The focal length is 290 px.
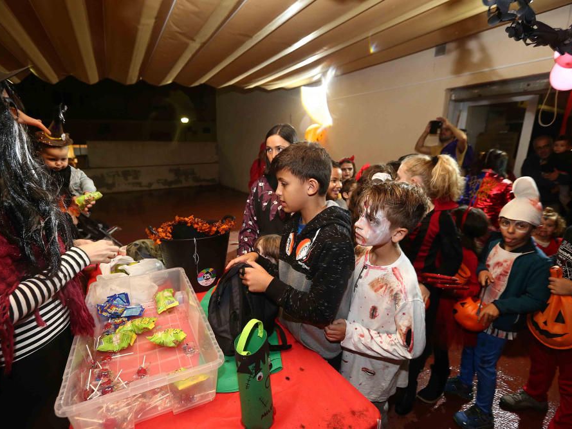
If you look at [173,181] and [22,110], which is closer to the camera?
[22,110]

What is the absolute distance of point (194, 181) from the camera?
12.2 meters

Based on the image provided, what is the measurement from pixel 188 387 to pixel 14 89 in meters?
1.48

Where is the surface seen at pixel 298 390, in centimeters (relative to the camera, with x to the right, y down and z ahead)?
(4, 63, 104)

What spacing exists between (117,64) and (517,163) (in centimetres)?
664

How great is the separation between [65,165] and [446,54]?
15.0 ft

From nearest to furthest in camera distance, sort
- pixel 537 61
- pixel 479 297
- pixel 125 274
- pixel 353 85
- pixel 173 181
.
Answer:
1. pixel 125 274
2. pixel 479 297
3. pixel 537 61
4. pixel 353 85
5. pixel 173 181

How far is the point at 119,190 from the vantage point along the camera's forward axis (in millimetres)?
10818

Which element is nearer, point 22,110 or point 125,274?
point 22,110

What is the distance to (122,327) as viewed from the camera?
1.25 metres

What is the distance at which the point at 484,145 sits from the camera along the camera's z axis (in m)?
3.90

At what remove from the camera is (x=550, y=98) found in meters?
3.21

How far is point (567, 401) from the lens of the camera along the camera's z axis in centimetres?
170

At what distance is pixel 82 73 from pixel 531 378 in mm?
8144

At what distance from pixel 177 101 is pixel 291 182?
1214 cm

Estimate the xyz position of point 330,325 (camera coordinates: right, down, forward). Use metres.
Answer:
(0.19, 0.48, 1.25)

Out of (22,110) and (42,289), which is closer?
(42,289)

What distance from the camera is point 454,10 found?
296 cm

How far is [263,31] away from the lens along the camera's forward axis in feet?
12.4

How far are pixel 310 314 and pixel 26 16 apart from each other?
15.0 feet

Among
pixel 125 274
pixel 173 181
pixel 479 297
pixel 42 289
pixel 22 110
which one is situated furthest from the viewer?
pixel 173 181

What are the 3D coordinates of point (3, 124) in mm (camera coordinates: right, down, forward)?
(-1005, -320, 983)

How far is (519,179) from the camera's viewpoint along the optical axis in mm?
1770
